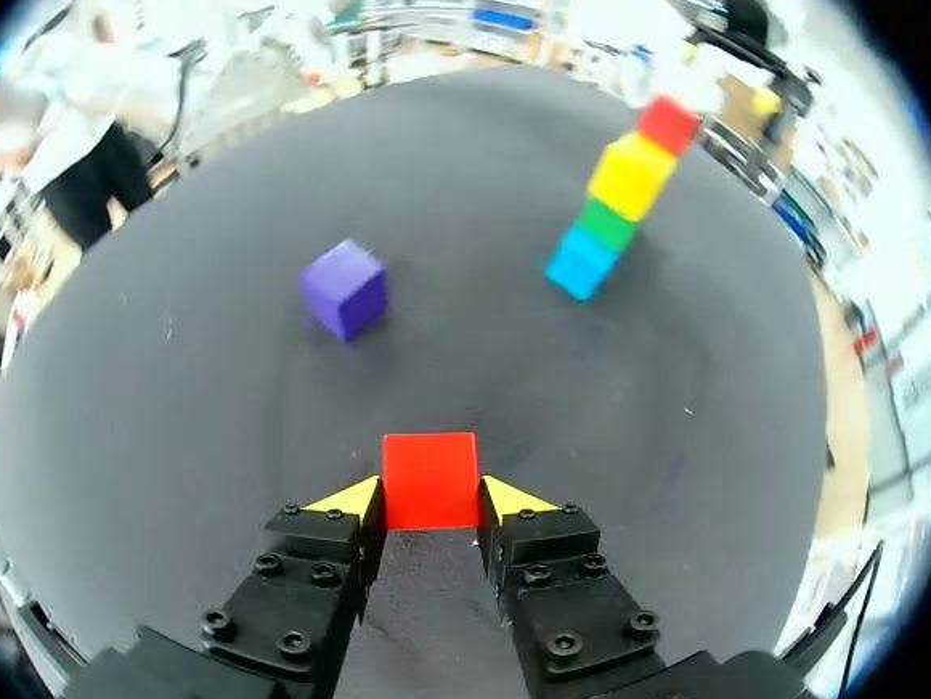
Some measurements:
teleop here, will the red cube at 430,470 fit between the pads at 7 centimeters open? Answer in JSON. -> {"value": true}
